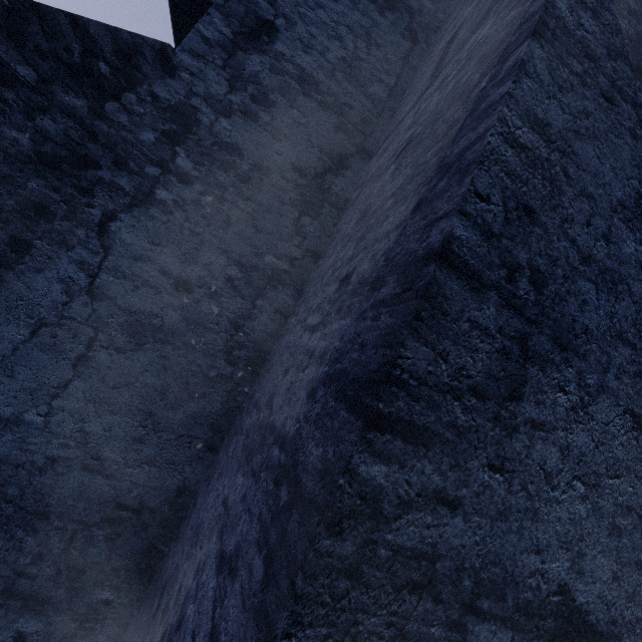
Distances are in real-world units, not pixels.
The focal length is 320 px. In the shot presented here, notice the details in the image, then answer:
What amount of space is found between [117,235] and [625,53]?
380 centimetres

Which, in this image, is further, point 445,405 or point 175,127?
point 175,127

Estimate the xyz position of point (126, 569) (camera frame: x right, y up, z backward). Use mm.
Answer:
(-1697, -2171, -2807)

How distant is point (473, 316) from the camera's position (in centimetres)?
115

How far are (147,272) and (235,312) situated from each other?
2.97 feet

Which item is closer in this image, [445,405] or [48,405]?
[445,405]

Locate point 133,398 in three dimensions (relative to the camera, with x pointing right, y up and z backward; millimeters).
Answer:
(-1730, -719, -2969)

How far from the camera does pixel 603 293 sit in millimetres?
1385

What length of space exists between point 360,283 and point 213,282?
202 cm

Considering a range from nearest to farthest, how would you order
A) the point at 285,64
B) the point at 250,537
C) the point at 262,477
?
the point at 250,537 → the point at 262,477 → the point at 285,64

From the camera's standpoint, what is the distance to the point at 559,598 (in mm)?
1148

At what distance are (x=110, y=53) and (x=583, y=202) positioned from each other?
399cm

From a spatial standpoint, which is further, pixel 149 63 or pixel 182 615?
pixel 149 63

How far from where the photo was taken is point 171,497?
297 centimetres

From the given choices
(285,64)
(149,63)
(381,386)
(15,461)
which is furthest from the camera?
(285,64)

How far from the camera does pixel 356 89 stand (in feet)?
13.5

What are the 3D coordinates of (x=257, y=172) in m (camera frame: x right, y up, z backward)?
(-0.71, 1.66, -3.57)

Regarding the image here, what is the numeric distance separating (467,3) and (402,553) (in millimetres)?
4959

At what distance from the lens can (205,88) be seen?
347cm

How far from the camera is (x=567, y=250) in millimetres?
1339

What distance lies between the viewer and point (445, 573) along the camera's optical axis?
39.9 inches

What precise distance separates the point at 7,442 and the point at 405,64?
6131mm

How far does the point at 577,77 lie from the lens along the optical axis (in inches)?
58.0
